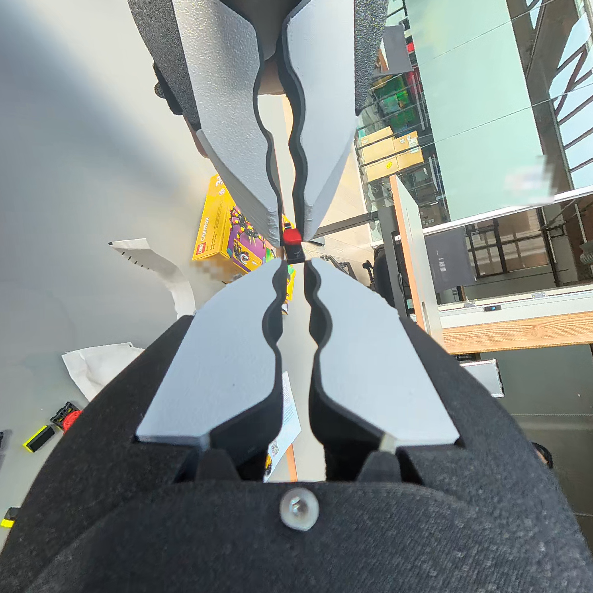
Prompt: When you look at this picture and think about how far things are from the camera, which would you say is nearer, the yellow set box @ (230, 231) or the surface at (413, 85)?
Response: The nearer to the camera, of the yellow set box @ (230, 231) and the surface at (413, 85), is the yellow set box @ (230, 231).

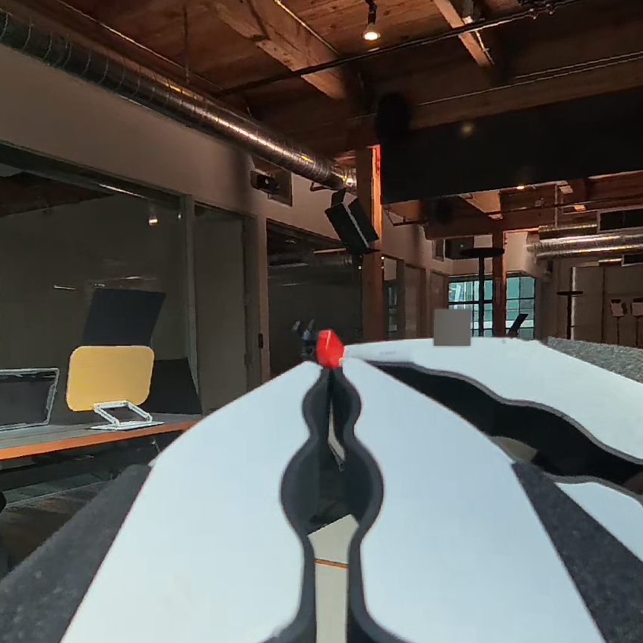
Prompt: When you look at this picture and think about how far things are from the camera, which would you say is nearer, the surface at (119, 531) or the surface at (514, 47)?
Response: The nearer to the camera, of the surface at (119, 531) and the surface at (514, 47), is the surface at (119, 531).

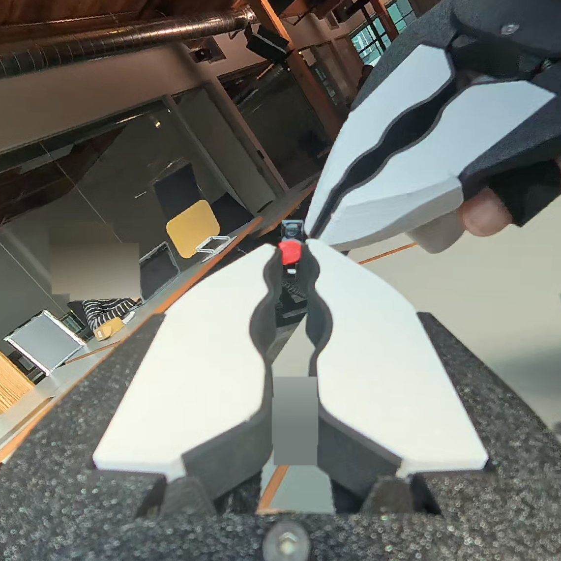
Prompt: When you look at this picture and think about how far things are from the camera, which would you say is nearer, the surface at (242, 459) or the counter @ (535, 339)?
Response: The nearer to the camera, of the surface at (242, 459) and the counter @ (535, 339), is the surface at (242, 459).

